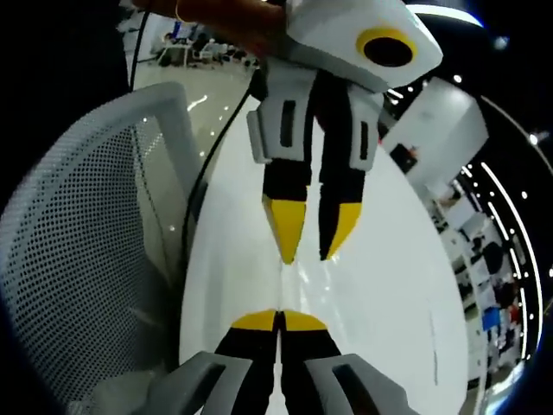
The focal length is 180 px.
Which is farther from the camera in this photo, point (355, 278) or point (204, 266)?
point (355, 278)

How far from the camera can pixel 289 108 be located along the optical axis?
0.284ft

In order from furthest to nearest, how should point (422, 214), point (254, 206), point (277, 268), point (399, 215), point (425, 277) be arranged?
point (422, 214) → point (399, 215) → point (425, 277) → point (254, 206) → point (277, 268)

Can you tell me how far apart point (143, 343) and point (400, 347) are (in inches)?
16.08

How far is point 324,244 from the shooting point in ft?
0.40

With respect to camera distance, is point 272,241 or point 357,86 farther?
point 272,241

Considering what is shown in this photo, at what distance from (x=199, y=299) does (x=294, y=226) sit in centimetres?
13.6

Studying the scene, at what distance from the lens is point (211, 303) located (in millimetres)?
172

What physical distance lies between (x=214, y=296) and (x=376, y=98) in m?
0.23

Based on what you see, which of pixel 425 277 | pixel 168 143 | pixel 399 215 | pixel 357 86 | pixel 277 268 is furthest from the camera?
pixel 399 215

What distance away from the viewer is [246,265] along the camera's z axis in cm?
21.7

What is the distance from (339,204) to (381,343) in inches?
11.16

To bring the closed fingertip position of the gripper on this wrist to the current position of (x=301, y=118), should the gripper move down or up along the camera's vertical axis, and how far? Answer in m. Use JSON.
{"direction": "up", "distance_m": 0.111}

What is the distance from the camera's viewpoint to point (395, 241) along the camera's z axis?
0.43 m

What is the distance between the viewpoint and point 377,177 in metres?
0.66

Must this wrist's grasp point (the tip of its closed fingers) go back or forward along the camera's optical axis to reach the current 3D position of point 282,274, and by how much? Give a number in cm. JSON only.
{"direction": "forward", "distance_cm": 10.4}

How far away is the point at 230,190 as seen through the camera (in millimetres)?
276

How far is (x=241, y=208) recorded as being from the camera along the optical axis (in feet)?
0.87

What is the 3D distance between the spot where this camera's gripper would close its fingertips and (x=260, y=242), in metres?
0.13

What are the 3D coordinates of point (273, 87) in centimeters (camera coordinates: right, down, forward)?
(-0.2, -7.1, 7.8)

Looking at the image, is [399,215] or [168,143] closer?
[168,143]

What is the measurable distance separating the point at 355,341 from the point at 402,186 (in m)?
0.94

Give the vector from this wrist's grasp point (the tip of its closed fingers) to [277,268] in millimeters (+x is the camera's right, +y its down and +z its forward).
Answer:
(-11, 6, 107)

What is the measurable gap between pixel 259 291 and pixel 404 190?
0.99 meters

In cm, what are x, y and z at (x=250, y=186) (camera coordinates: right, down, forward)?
(-4.6, -5.9, 30.0)

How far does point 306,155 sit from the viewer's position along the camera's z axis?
0.10 meters

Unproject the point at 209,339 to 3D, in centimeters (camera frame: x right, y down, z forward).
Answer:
(-6.9, 12.0, 14.8)
